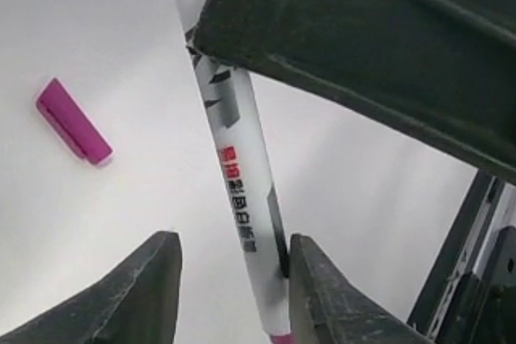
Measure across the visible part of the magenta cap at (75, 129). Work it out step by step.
Physical span ≈ 4.1 cm
Opposite edges: (44, 89), (102, 164)
Span in the image = sqrt((102 - 44)^2 + (164 - 89)^2) = 95 px
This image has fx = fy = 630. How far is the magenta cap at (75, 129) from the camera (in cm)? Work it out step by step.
Depth = focal length * physical span / span in the image = 630 * 4.1 / 95 = 27.2 cm
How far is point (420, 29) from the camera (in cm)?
11.1
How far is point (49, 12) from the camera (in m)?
0.303
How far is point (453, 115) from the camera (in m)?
0.120
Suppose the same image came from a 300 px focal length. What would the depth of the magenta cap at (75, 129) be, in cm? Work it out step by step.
Depth = focal length * physical span / span in the image = 300 * 4.1 / 95 = 12.9 cm
